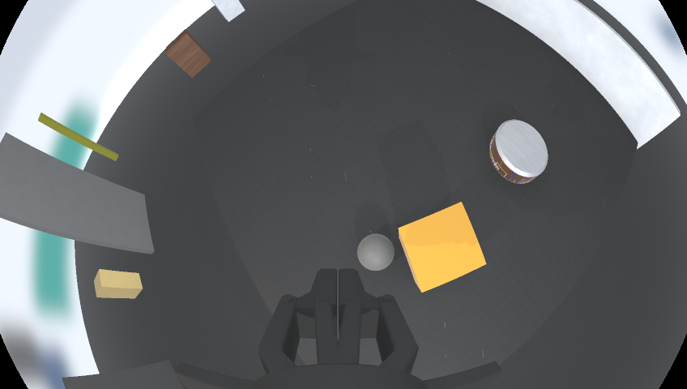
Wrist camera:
distance camera to the block seen at (441, 247) = 7.0 inches
distance camera to pixel (398, 258) = 10.6 inches
distance camera to the ball seen at (375, 252) = 9.3 inches
distance camera to the can seen at (518, 151) = 9.1 inches
distance camera to pixel (489, 196) = 10.2 inches
distance camera to pixel (509, 287) = 8.7 inches
the can seen at (518, 151) ↔ the block seen at (441, 247) distance = 7.1 inches
pixel (515, 179) depth = 9.5 inches
